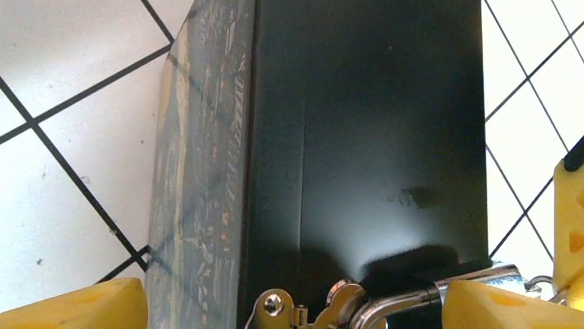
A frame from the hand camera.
Measured along the approach axis, the fingertips are short of the black box at (371, 113) by 4 centimetres.
To line up with the black box at (371, 113), the gripper must shift right.
From the hand camera's perspective, the black box at (371, 113) is offset from the gripper centerline by 3 centimetres up.
